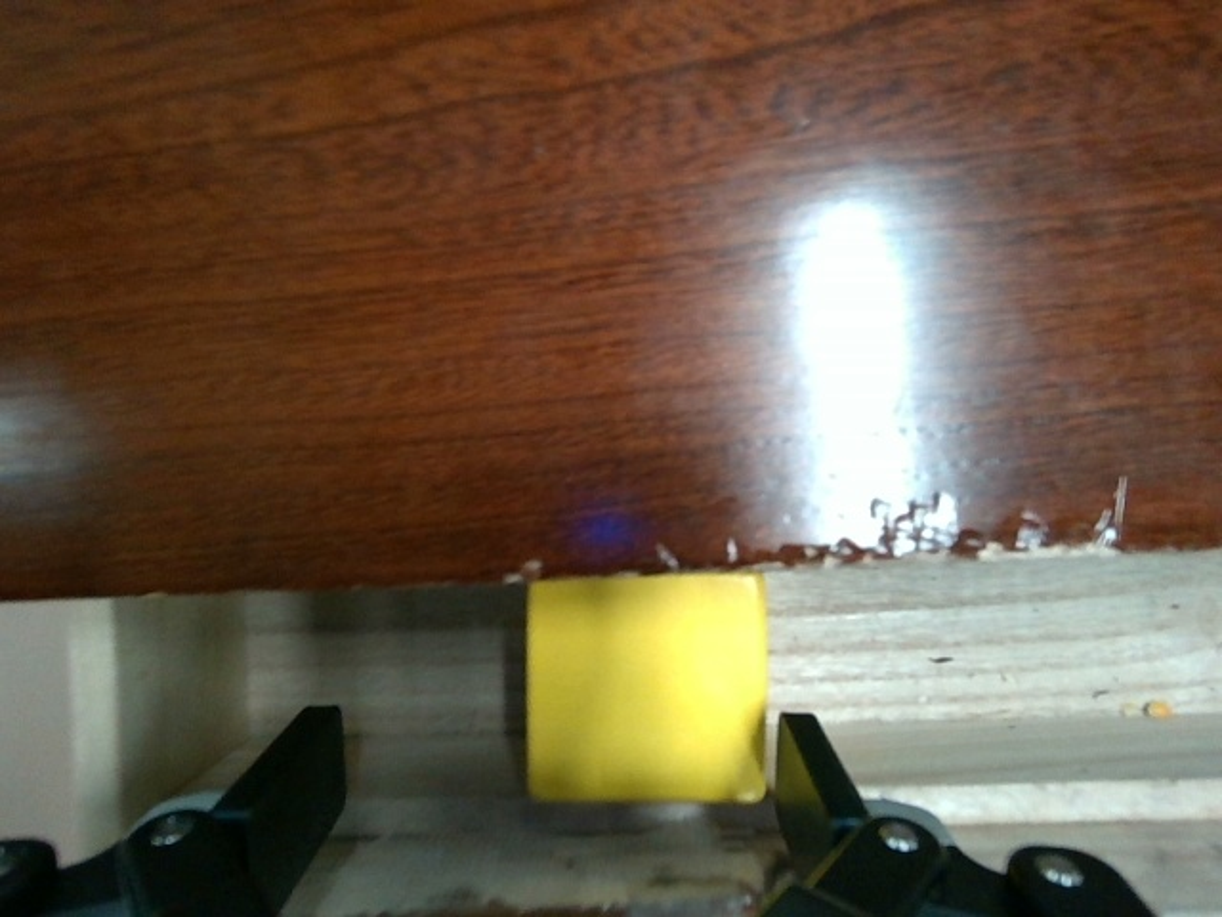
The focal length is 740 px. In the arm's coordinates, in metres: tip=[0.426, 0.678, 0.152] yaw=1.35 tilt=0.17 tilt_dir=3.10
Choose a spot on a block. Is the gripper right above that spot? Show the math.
Block: at (646, 688)
Spot straight below the gripper: (567, 730)
Offset right in the image ≈ 0.017 m
Offset up in the image ≈ 0.011 m
Image right, in the arm's axes = (cos(yaw), sin(yaw)) = (cos(1.35), sin(1.35)) = (0.219, 0.976)
Image up, in the arm's axes = (-sin(yaw), cos(yaw)) = (-0.976, 0.219)
Move = offset right × image right + offset up × image up = 0.017 × (0.219, 0.976) + 0.011 × (-0.976, 0.219) = (-0.007, 0.019) m
New position = tip + move = (0.426, 0.678) + (-0.007, 0.019) = (0.419, 0.697) m
Length of the move = √((-0.007)² + 0.019²) = 0.02025 m
Lined up (within 0.02 m)? 0.02025 ≥ 0.02, so no
